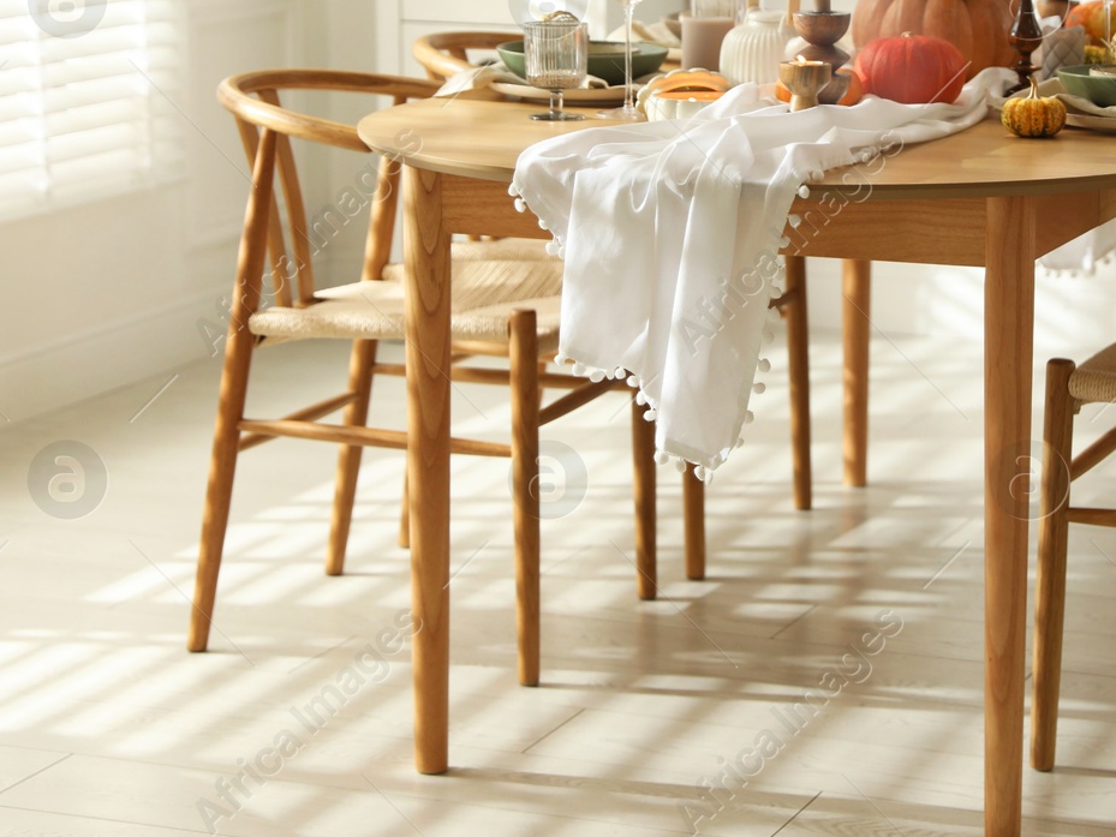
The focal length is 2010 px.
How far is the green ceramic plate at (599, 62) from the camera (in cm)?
291.4
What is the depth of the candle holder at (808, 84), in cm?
246.5
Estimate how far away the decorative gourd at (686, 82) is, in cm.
258.8
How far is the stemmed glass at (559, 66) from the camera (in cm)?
258.6
